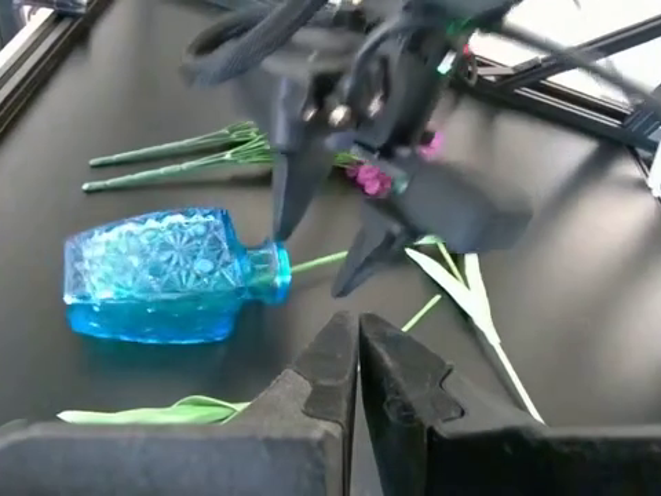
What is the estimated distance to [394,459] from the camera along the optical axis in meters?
0.074

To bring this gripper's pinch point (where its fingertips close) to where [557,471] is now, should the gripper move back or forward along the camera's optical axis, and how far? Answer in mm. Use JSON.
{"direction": "back", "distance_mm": 74}

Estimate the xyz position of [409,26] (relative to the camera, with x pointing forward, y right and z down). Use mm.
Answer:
(196, 34, -96)

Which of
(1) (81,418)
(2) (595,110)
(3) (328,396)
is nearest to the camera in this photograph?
(3) (328,396)

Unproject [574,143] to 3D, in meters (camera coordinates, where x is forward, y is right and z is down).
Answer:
(0.619, 0.335, -0.143)

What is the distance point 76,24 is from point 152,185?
0.208m

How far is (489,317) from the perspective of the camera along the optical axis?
37.6 centimetres

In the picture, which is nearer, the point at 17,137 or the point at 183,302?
the point at 183,302

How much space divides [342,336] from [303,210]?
20.8cm

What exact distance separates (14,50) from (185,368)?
32.0 cm

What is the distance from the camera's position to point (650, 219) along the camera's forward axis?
564mm

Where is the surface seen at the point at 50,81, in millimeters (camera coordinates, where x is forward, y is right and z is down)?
(384, -247, -146)

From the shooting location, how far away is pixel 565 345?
39.4 cm

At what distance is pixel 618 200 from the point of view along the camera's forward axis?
56.7 centimetres

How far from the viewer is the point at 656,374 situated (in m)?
0.408

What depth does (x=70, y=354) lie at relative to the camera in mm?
262

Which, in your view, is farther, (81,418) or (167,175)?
(167,175)

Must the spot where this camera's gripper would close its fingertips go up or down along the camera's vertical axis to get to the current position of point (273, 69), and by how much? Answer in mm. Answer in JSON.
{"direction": "up", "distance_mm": 94}

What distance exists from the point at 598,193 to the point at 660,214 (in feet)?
0.313

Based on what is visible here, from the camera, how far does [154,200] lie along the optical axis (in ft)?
1.134

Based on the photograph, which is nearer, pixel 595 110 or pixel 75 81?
pixel 75 81

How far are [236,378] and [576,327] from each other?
1.024ft

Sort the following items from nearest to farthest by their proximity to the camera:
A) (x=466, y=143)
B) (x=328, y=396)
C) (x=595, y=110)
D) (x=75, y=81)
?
(x=328, y=396) < (x=75, y=81) < (x=466, y=143) < (x=595, y=110)

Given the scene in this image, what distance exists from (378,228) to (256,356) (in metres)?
0.129

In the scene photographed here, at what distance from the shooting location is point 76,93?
0.386 meters

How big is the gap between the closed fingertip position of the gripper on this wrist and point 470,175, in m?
0.105

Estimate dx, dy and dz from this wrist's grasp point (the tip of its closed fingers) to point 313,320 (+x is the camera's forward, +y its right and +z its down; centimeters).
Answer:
(21.8, -2.0, 3.3)
